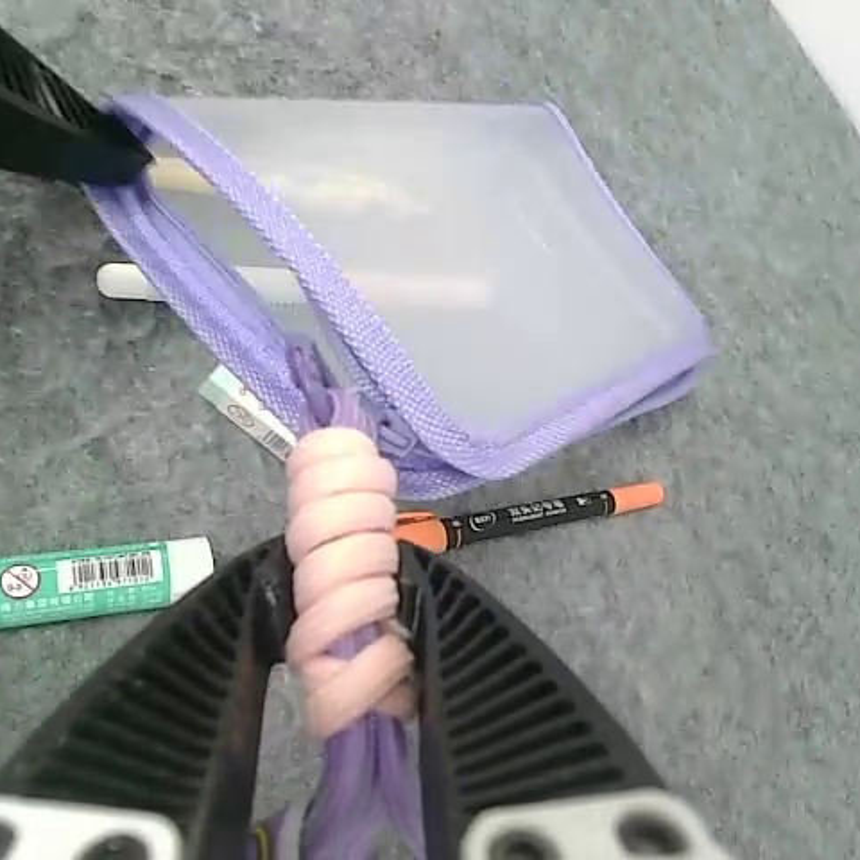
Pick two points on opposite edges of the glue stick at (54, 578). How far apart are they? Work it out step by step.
True size ≈ 1.9 cm
Opposite edges: (52, 552), (59, 620)
Apparent size = √((59 − 52)² + (620 − 552)²) = 68 px
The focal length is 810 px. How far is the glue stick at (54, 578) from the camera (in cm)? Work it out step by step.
Distance = focal length × true size / apparent size = 810 × 1.9 / 68 = 22.6 cm
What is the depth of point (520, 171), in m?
0.332
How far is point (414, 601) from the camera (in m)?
0.120
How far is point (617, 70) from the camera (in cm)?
38.8
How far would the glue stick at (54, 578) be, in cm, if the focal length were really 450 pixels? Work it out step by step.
Distance = focal length × true size / apparent size = 450 × 1.9 / 68 = 12.6 cm
